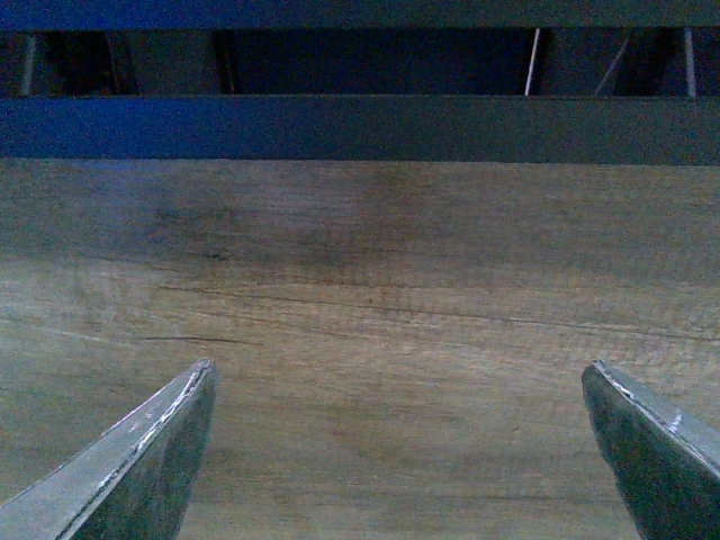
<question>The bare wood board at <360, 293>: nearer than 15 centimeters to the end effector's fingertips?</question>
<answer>yes</answer>
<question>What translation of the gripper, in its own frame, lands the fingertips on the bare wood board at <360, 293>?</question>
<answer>left 0.8 centimeters; down 4.7 centimeters; forward 11.0 centimeters</answer>
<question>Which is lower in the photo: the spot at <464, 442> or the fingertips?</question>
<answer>the spot at <464, 442></answer>
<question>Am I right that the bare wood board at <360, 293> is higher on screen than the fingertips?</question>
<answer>yes</answer>
